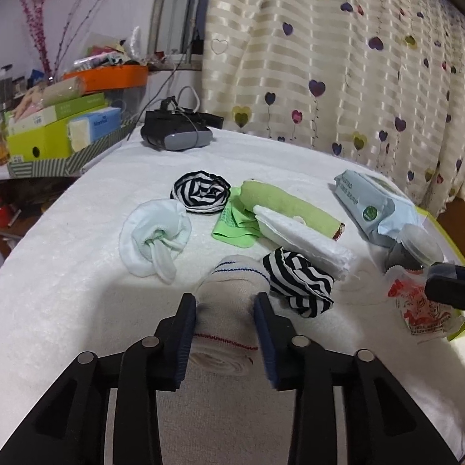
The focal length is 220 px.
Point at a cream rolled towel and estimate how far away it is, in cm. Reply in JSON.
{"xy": [230, 286], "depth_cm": 12.8}
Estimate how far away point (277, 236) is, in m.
0.195
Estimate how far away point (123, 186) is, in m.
0.282
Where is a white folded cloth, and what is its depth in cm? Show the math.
Position in the image: (303, 240)
Opposite edges: (297, 252), (312, 228)
Size in pixels = √((312 - 297)² + (252 - 228)²) = 28 px
Physical size ≈ 2.4 cm
Depth = focal length · physical size / size in pixels = 220 · 2.4 / 28 = 18.9 cm
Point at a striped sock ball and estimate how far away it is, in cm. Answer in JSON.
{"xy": [299, 284], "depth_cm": 15.1}
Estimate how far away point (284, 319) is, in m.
0.095
